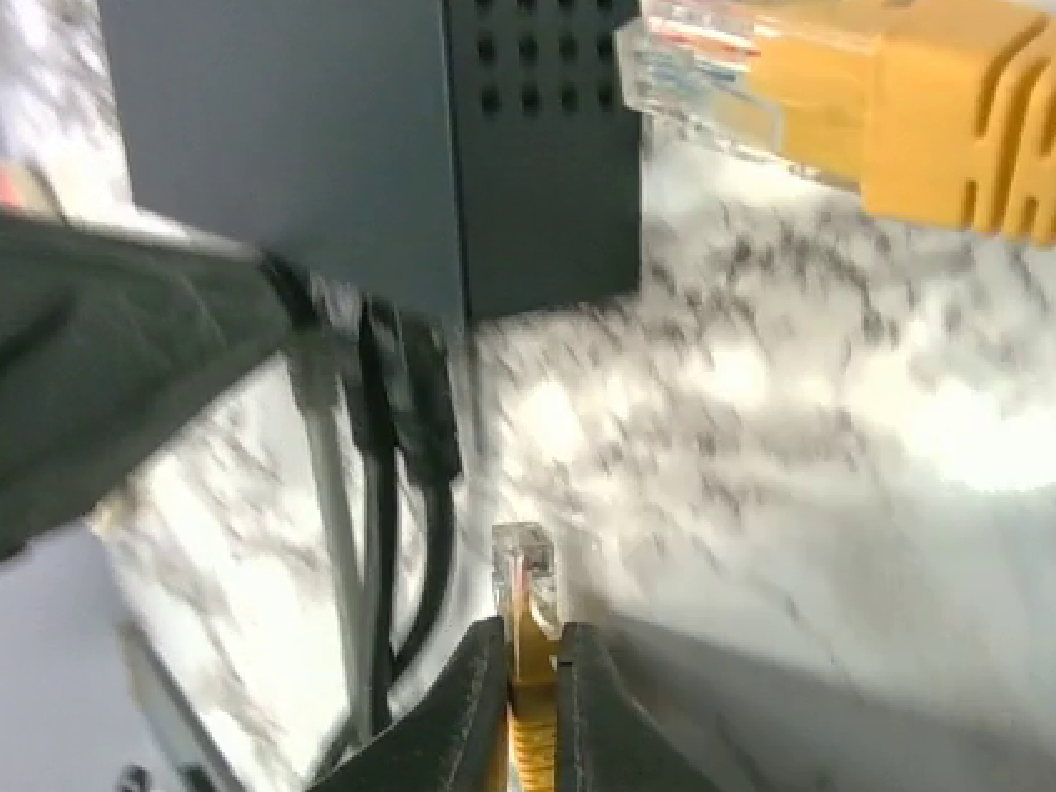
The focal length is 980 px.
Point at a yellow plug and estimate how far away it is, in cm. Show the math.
Position in the image: (984, 113)
Edges: (978, 230), (1023, 8)
Size in the image = √((1023 − 978)² + (230 − 8)²) = 227 px
True size ≈ 1.5 cm
Depth = focal length × true size / size in the image = 980 × 1.5 / 227 = 6.5 cm
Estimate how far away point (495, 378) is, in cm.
15.9
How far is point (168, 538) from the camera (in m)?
0.460
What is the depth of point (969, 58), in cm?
6.5
